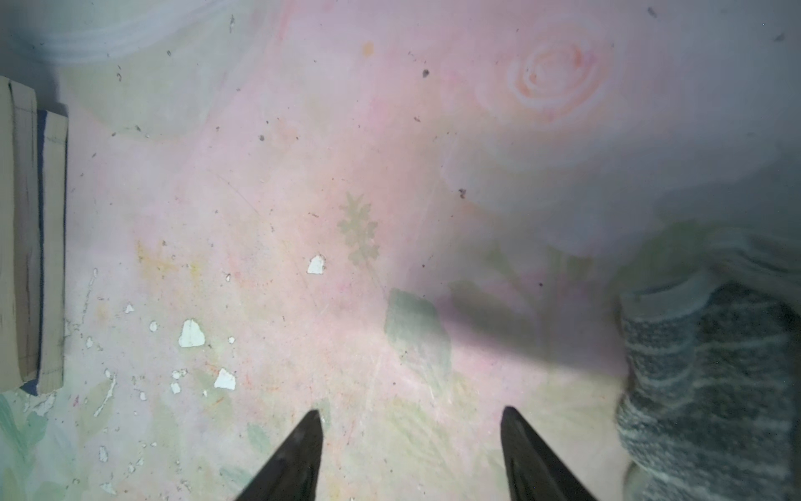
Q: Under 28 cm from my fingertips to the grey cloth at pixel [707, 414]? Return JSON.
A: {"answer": true}
